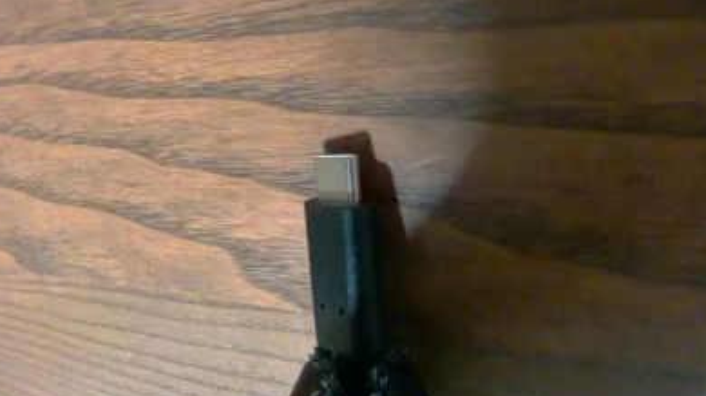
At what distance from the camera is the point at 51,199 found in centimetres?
13.1

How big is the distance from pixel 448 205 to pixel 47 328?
12.5 centimetres

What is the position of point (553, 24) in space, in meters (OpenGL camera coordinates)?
(0.022, 0.019, -0.065)

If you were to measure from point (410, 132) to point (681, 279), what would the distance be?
0.120ft

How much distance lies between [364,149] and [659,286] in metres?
0.04

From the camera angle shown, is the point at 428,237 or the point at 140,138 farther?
the point at 140,138

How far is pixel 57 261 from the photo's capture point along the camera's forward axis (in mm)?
139

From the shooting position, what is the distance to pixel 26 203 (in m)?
0.14

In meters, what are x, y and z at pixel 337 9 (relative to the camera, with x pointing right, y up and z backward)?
(-0.002, 0.025, -0.078)

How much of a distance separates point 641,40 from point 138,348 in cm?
11.8

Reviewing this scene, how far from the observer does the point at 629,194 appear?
67mm

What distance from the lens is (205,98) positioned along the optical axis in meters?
0.10

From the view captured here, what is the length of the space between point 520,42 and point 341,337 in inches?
1.94

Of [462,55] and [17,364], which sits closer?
[462,55]

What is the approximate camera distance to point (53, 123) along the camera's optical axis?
121 mm

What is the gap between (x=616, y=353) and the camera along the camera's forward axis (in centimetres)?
7.4

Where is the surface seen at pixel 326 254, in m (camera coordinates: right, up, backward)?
(-0.004, -0.008, -0.088)

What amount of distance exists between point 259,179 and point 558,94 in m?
0.05

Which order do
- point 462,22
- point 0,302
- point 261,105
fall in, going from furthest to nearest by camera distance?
point 0,302 > point 261,105 > point 462,22

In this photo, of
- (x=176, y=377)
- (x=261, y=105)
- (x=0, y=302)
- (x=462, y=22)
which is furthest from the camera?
(x=0, y=302)

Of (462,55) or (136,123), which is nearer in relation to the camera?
(462,55)

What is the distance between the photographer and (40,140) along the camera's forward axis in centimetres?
12.5

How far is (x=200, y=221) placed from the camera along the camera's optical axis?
0.11 m
